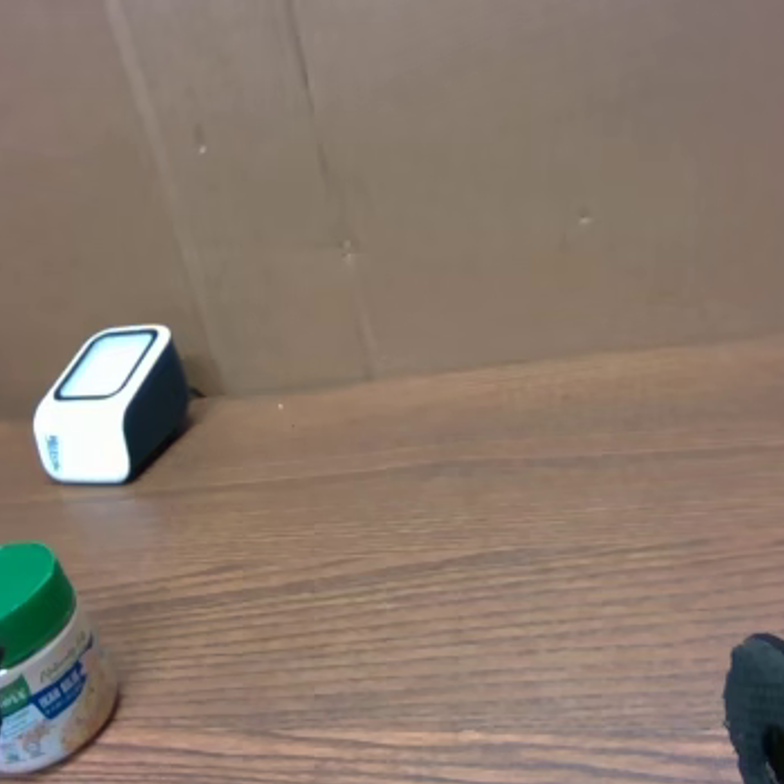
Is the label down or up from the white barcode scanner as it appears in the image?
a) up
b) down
b
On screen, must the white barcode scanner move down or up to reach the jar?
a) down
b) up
a
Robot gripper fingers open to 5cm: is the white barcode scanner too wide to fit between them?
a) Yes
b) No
a
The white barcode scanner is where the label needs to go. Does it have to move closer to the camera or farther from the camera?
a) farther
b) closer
a
